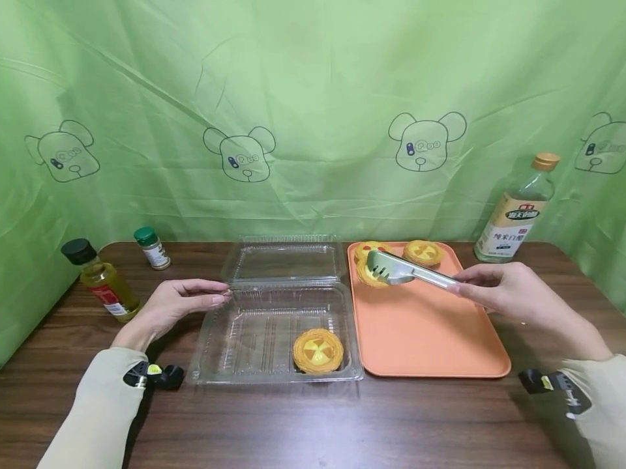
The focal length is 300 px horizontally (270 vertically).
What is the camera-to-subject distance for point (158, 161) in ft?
1.78

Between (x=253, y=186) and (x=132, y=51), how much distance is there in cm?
27.8

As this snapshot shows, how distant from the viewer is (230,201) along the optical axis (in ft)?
1.96

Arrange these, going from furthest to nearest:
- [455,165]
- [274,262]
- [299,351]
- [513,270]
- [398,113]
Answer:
[274,262] > [455,165] > [398,113] > [299,351] > [513,270]

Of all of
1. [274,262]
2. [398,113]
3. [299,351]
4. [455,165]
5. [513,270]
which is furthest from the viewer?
[274,262]

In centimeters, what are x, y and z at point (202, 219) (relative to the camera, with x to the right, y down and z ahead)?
(-23.6, -3.5, 64.0)

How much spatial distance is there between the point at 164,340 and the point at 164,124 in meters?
0.39

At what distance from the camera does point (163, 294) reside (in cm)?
46.4

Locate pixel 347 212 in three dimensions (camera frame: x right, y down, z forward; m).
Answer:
(0.072, -0.051, 0.630)

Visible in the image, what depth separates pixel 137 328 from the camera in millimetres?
421

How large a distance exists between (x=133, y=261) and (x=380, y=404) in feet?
1.96

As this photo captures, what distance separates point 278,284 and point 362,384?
0.735ft

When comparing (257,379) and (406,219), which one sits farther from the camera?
(406,219)

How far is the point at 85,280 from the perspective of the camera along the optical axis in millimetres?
456

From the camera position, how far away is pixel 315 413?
0.40 meters

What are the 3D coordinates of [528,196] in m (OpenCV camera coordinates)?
(0.361, -0.071, 0.515)

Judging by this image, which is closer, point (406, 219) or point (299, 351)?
point (299, 351)

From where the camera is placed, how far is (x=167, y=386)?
0.43 m

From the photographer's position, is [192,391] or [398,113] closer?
[192,391]

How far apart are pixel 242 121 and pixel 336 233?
1.023 ft

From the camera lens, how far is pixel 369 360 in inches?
17.69

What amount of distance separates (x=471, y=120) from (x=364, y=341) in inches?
16.68

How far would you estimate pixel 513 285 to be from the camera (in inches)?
15.13
